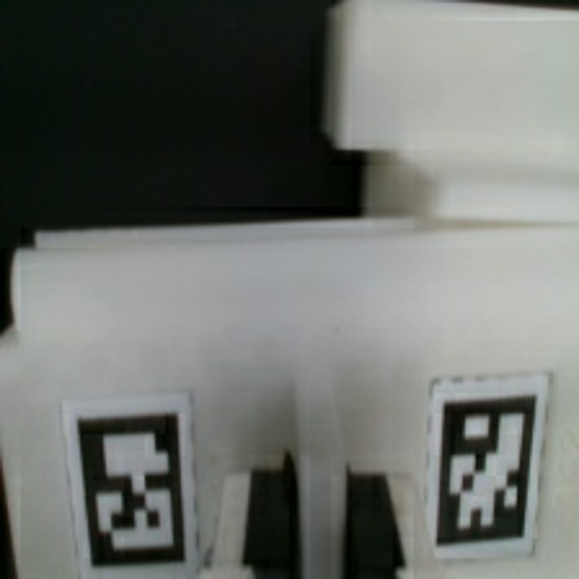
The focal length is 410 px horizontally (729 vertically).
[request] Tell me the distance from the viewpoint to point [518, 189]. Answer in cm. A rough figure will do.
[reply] 8 centimeters
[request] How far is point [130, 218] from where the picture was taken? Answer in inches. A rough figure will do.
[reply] 5 inches
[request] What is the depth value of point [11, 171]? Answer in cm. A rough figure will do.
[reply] 13 centimeters
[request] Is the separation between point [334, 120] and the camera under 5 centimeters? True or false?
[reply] false
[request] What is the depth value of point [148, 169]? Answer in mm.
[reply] 129 millimeters
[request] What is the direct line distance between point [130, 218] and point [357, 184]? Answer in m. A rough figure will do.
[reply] 0.07 meters
